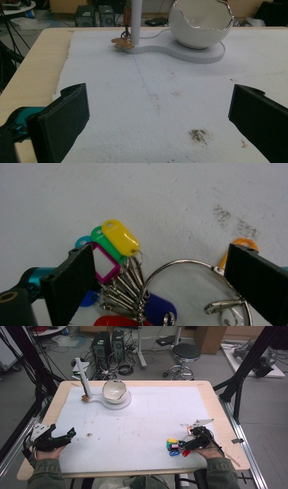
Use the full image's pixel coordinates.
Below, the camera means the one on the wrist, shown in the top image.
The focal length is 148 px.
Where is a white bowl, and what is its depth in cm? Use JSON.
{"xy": [200, 23], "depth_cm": 37.5}
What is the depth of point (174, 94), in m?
0.24
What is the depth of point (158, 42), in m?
0.34
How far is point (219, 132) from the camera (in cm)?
19.0
